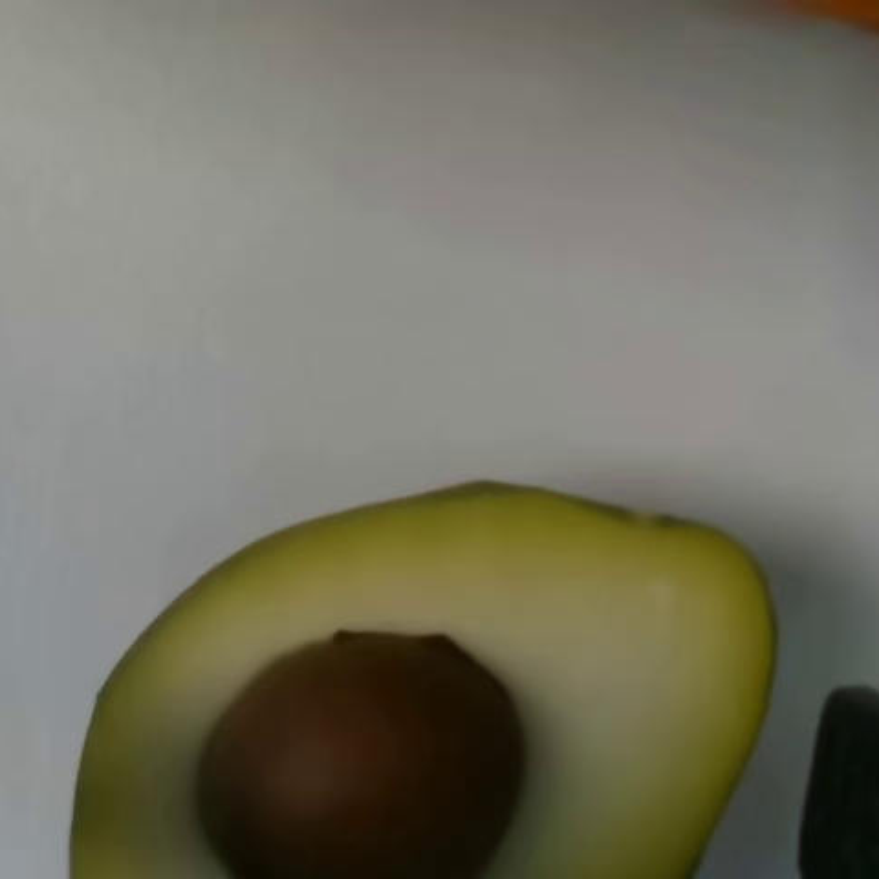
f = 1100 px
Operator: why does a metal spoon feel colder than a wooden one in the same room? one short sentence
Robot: Metal conducts heat away from your hand faster than wood does.
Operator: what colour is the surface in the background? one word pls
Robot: Grey
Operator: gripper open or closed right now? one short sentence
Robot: I can't tell, since only a dark shape that might be a finger shows at the right edge.
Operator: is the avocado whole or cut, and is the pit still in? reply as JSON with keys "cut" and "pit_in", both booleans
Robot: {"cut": true, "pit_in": true}
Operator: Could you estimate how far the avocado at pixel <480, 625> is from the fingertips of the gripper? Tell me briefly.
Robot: Measured from the fingertips, the avocado at pixel <480, 625> is 20 millimeters away.
